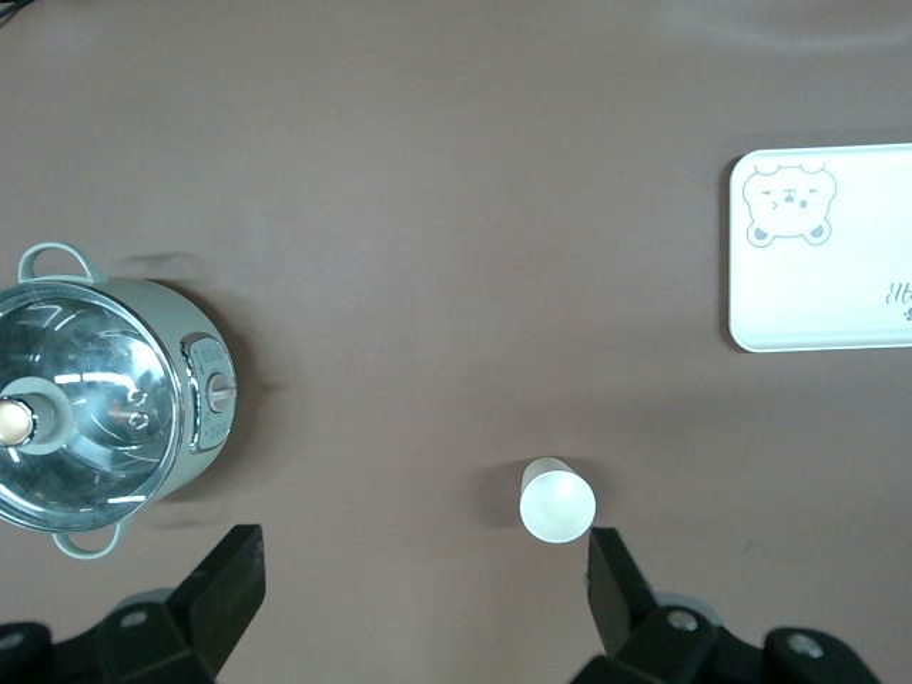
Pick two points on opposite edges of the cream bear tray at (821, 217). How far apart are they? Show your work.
True span ≈ 22.0 cm
Opposite edges: (820, 148), (820, 348)
Span in the image = 348 - 148 = 200 px
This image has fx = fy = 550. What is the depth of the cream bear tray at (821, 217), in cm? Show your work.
Depth = focal length * true span / span in the image = 550 * 22.0 / 200 = 60.5 cm
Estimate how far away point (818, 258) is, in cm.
61.3
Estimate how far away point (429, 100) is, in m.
0.611
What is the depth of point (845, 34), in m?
0.595
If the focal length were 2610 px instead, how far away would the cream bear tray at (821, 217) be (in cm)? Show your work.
Depth = focal length * true span / span in the image = 2610 * 22.0 / 200 = 287.1 cm
